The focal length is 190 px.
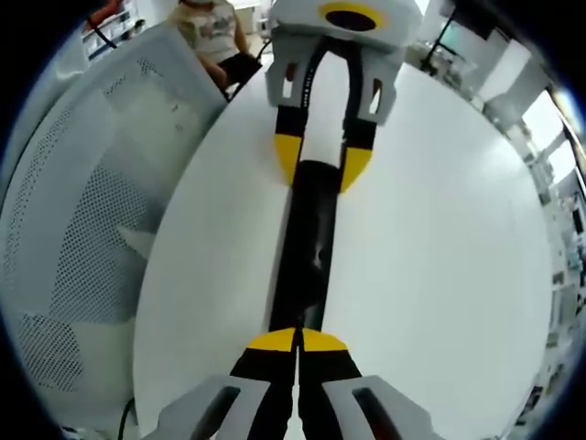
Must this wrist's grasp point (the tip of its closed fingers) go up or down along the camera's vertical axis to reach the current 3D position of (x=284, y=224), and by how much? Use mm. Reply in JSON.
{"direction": "up", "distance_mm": 63}

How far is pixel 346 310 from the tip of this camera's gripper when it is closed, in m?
0.03

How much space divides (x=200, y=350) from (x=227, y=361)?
0.02 metres

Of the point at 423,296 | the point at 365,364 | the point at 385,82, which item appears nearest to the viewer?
the point at 385,82

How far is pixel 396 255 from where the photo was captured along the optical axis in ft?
0.52

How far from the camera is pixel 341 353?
2.87 inches

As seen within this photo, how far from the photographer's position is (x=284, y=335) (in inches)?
3.62

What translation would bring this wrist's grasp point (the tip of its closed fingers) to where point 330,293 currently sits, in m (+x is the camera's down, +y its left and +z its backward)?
(-0.008, -0.016, -0.018)

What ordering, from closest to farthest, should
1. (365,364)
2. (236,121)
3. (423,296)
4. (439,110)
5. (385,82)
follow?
(385,82) → (365,364) → (423,296) → (236,121) → (439,110)

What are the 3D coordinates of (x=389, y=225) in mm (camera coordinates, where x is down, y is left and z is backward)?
(-7, -88, -167)

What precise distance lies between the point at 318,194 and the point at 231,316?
4.69 inches

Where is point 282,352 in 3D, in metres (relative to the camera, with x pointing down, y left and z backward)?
(0.054, 0.006, -0.075)

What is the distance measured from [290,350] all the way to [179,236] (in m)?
0.13

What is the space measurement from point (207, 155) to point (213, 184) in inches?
1.58

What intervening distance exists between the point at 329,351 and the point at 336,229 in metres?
0.10

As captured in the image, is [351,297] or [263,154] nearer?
[351,297]

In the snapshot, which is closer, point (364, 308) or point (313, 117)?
point (364, 308)

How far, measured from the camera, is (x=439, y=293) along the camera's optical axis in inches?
5.96

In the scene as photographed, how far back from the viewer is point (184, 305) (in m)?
0.13

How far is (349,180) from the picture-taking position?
0.15 meters

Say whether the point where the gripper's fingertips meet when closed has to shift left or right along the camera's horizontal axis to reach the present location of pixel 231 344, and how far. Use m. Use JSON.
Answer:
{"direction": "left", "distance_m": 0.061}

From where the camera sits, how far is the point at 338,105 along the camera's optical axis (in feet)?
0.71

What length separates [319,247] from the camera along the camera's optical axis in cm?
14.3

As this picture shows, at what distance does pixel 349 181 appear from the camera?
0.16 m

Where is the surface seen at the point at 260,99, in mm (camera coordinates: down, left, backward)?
(-176, 46, -207)

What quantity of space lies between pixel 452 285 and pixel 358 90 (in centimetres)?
20.9

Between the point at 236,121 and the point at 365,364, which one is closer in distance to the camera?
the point at 365,364
